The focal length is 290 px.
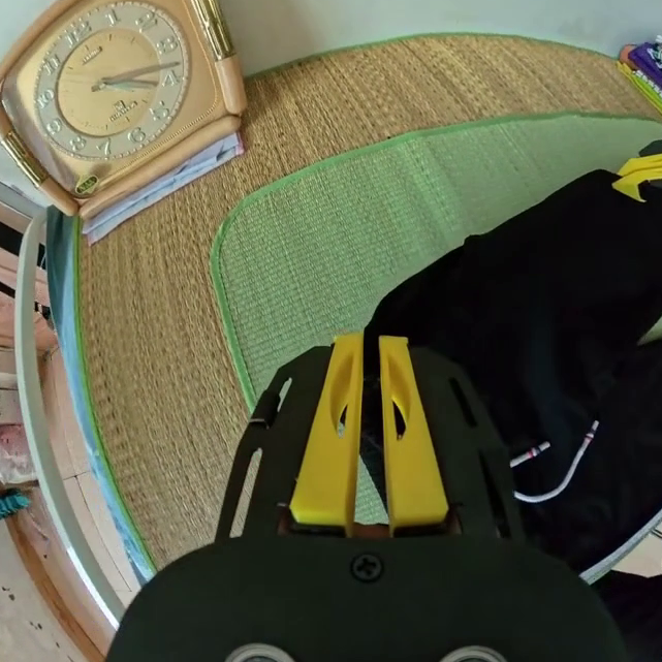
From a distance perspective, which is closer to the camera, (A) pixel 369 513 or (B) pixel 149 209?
(A) pixel 369 513

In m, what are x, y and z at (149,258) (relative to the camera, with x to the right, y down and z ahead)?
(-0.234, -0.093, 0.331)

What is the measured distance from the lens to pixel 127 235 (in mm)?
343

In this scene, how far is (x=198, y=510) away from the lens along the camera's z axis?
0.903ft

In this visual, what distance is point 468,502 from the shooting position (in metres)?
0.057

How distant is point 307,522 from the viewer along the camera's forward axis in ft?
0.195

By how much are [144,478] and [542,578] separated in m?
0.393

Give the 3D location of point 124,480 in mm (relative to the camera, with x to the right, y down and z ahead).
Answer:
(-270, 182, 290)

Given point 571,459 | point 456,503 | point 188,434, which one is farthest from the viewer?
point 188,434

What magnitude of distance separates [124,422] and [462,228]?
0.456 meters

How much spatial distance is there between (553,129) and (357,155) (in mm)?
307

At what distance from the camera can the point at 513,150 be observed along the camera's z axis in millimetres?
290

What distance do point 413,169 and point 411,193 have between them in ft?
0.113

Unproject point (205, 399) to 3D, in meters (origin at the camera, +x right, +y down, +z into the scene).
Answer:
(-0.137, 0.071, 0.294)

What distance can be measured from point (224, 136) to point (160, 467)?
417 millimetres

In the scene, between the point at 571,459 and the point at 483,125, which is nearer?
the point at 571,459

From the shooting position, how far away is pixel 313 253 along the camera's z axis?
0.990 feet

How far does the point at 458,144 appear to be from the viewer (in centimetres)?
29.9

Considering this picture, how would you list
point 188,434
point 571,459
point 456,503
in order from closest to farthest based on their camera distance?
point 456,503 → point 571,459 → point 188,434

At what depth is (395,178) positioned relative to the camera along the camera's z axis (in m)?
0.302

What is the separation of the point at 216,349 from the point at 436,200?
0.288m

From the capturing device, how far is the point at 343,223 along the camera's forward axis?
302mm
